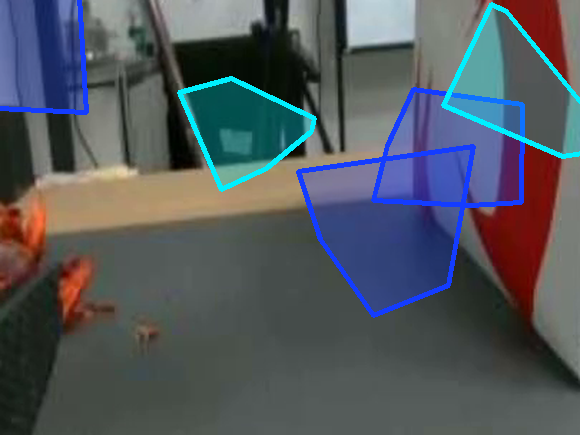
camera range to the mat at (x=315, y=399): 11 inches
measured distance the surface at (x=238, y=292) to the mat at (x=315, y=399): 5 inches
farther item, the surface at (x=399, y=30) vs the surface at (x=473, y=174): the surface at (x=399, y=30)
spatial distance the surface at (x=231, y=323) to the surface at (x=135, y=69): 73 inches
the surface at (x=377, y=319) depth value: 14 inches
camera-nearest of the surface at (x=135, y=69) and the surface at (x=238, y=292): the surface at (x=238, y=292)
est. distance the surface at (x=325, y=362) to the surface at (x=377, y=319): 2 inches
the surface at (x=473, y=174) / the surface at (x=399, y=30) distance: 92 inches
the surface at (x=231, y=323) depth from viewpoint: 14 inches
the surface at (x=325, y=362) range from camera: 12 inches
